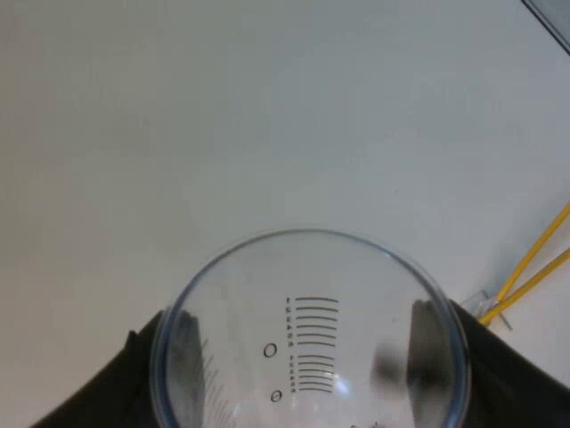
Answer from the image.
[request] Between point (x=85, y=399) and point (x=463, y=273), how far is it, in mm? Just the number.
[reply] 865
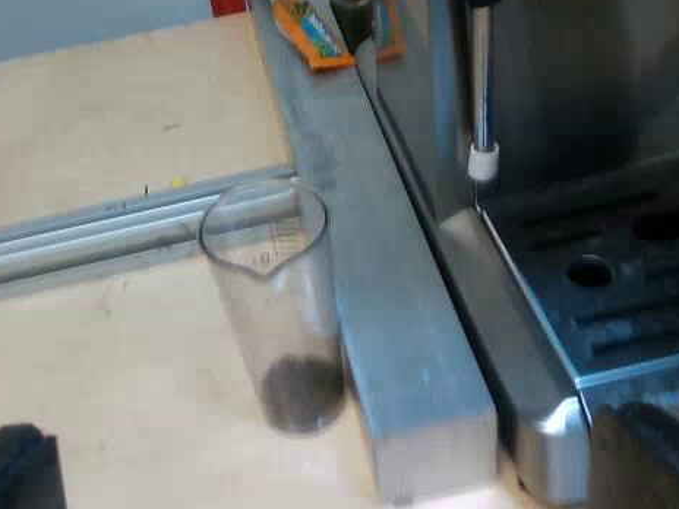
[request] Between the steam wand at (x=479, y=59) and the bench at (x=41, y=132), how far is it, in mm? Just the number.
[reply] 361
